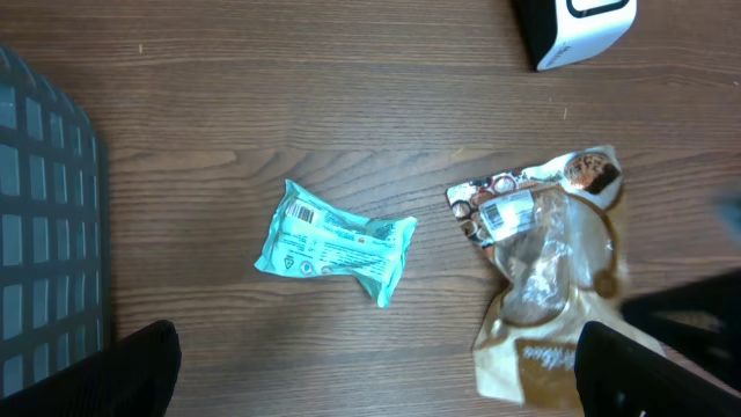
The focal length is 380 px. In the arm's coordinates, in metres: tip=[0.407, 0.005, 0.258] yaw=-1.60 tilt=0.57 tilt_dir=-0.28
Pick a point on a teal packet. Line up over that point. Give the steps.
Teal packet: at (325, 242)
Where the gripper would land: (327, 274)
Offset right in the picture: about -0.002 m
Offset up in the picture: about 0.027 m
Picture right, in the arm's axes = (cos(yaw), sin(yaw)) = (cos(-1.60), sin(-1.60)) = (-0.029, -1.000)
Picture up, in the arm's axes = (-sin(yaw), cos(yaw)) = (1.000, -0.029)
Move = offset right * picture right + offset up * picture up = -0.002 * (-0.029, -1.000) + 0.027 * (1.000, -0.029) = (0.027, 0.001) m
New position = tip + move = (0.407, 0.005) + (0.027, 0.001) = (0.434, 0.006) m
Length of the move = sqrt(0.027^2 + 0.001^2) = 0.027 m
Lined up already (within 0.02 m)? 0.027 >= 0.02, so no
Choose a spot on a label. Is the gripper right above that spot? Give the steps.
Label: at (507, 210)
Where the gripper would land: (327, 274)
Offset right in the picture: about 0.185 m
Offset up in the picture: about 0.063 m
Picture right, in the arm's axes = (cos(yaw), sin(yaw)) = (cos(-1.60), sin(-1.60)) = (-0.029, -1.000)
Picture up, in the arm's axes = (-sin(yaw), cos(yaw)) = (1.000, -0.029)
Move = offset right * picture right + offset up * picture up = 0.185 * (-0.029, -1.000) + 0.063 * (1.000, -0.029) = (0.058, -0.187) m
New position = tip + move = (0.407, 0.005) + (0.058, -0.187) = (0.465, -0.182) m
Length of the move = sqrt(0.058^2 + (-0.187)^2) = 0.196 m
Lined up (within 0.02 m)? 0.196 >= 0.02, so no
